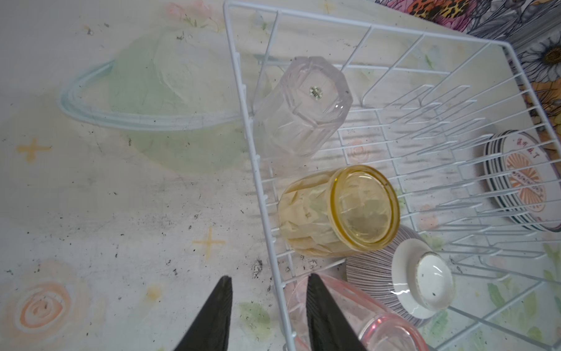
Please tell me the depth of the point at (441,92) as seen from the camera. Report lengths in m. approximately 0.448 meters
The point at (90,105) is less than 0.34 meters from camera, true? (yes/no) yes
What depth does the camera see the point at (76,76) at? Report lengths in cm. approximately 21.3 centimeters
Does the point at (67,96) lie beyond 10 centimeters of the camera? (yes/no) yes
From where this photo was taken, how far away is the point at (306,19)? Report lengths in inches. approximately 14.1 inches
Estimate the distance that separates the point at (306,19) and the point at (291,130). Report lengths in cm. approximately 28.1 centimeters
